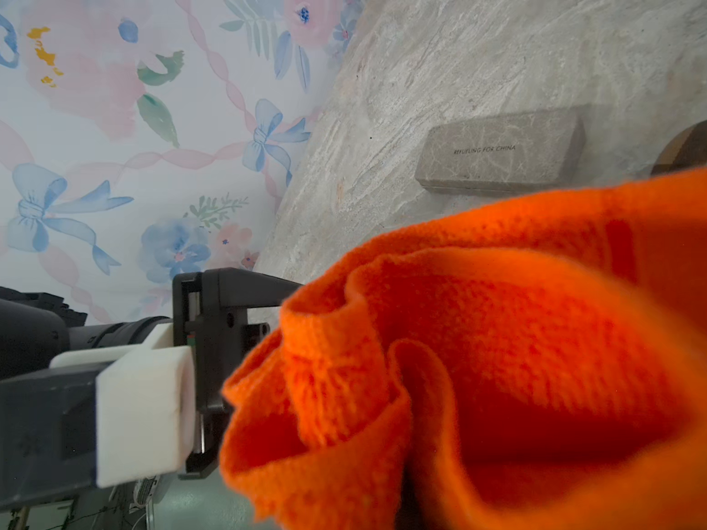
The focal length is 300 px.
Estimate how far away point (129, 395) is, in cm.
8.5
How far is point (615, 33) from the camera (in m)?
0.28
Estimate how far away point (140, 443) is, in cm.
8.4
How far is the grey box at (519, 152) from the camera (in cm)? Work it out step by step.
Actual span ≈ 16.5 cm
Edge pixels: (417, 166), (583, 145)
Apparent span = √((583 - 417)² + (166 - 145)²) = 167 px
Distance = focal length · actual span / apparent span = 300 · 16.5 / 167 = 29.6 cm
